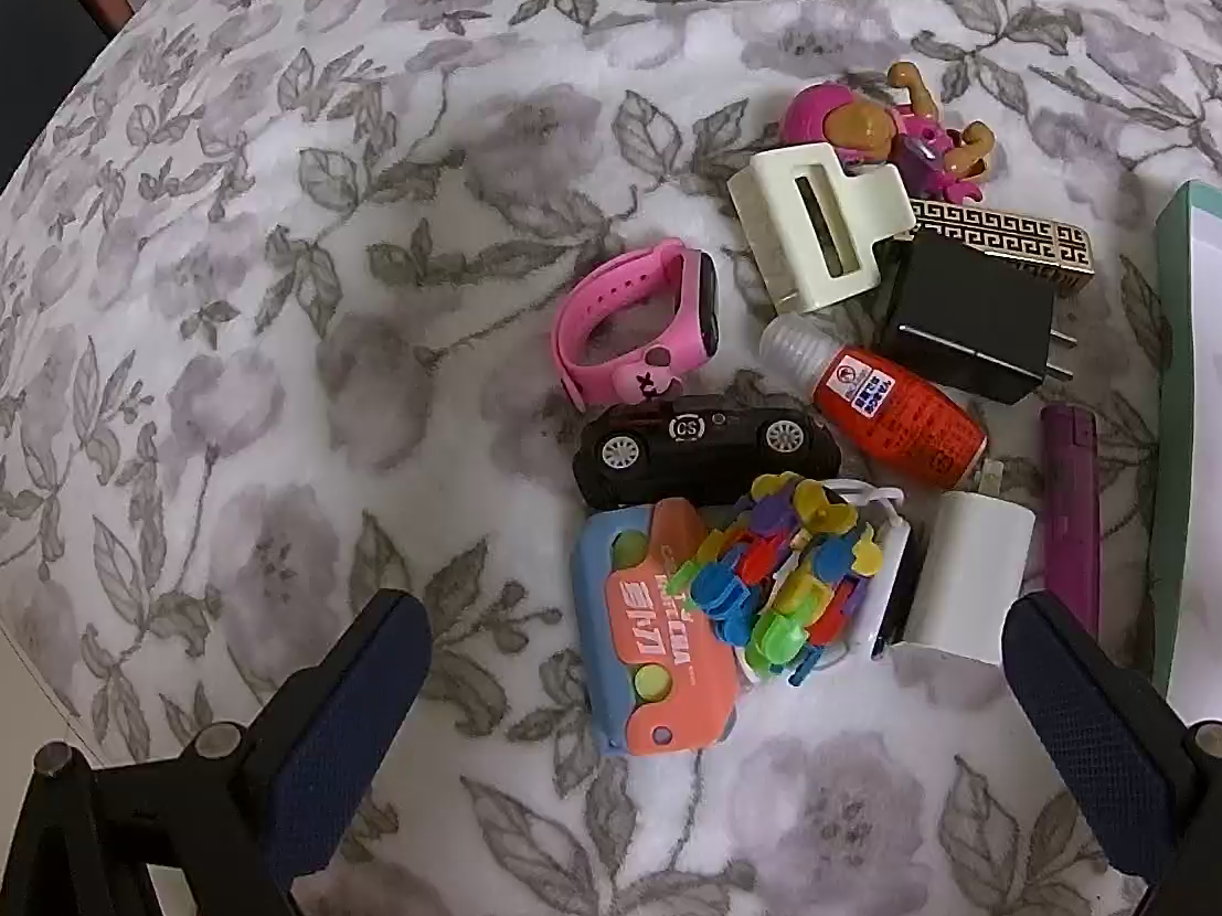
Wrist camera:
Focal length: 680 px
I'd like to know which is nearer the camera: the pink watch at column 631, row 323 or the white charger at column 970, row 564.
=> Should be the white charger.
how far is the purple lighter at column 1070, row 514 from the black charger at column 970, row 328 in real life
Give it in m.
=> Just about 0.068 m.
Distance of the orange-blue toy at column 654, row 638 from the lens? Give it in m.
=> Roughly 0.173 m.
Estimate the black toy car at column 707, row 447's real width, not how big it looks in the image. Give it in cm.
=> roughly 3.2 cm
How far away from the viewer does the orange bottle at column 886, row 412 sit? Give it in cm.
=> Its depth is about 19.6 cm.
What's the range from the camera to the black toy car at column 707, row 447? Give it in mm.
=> Roughly 180 mm from the viewpoint.
